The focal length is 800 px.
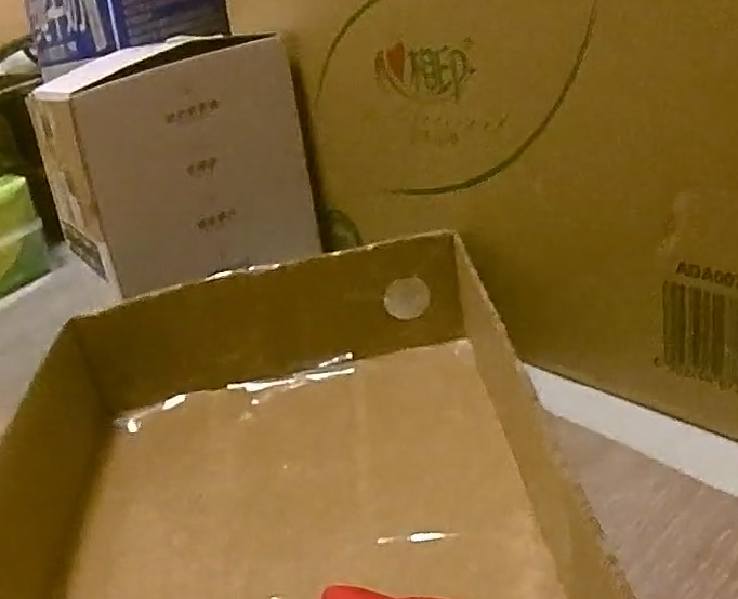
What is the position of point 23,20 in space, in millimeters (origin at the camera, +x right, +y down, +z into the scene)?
(-823, -696, 1731)

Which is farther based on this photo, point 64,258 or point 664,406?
point 64,258

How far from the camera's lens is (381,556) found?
0.999 feet

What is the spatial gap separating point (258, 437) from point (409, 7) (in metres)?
0.225

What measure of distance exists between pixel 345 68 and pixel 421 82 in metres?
0.060

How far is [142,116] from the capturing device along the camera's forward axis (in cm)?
43.3

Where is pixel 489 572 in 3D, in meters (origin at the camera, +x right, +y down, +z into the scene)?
(0.044, 0.100, 0.284)

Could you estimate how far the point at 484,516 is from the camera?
0.314 metres

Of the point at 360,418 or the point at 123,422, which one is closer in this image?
the point at 360,418

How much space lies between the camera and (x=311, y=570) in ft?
1.001

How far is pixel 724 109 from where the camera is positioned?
27.9 centimetres

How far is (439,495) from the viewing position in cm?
33.2

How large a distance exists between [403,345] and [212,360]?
0.104m

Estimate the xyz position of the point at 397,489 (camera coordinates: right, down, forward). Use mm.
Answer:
(12, 81, 341)

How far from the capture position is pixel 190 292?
0.421 meters

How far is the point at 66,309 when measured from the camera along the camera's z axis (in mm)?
628

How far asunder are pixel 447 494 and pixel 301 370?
0.454ft

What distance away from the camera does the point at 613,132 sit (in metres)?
0.322

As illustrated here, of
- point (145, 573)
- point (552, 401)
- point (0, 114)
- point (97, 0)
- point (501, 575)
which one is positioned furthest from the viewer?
point (0, 114)

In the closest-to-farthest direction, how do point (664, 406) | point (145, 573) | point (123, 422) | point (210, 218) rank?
point (145, 573) → point (664, 406) → point (123, 422) → point (210, 218)

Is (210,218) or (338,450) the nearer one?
(338,450)

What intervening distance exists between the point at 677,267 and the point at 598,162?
0.183 feet

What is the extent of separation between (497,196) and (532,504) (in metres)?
0.154
